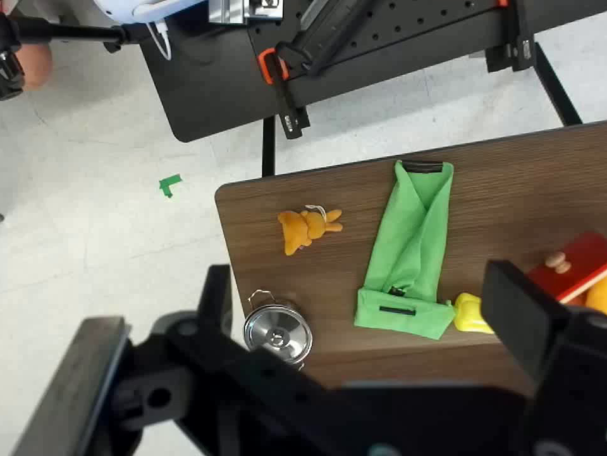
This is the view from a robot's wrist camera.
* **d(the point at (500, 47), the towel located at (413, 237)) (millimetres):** 252
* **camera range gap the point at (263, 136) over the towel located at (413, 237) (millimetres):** 628
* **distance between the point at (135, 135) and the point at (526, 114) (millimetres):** 1136
